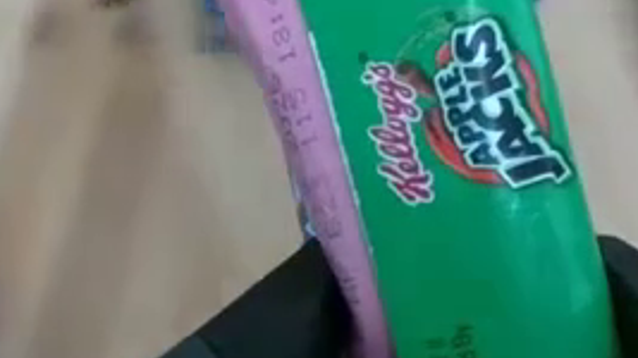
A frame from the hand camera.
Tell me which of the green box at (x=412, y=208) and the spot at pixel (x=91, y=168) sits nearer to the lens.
green box at (x=412, y=208)
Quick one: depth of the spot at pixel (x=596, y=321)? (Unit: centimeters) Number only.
8.6
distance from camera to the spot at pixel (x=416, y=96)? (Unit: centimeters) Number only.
8.6
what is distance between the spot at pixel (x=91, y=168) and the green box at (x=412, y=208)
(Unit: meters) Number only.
0.364
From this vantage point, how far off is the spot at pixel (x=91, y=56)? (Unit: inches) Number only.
17.7
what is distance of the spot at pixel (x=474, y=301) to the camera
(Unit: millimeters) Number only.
86
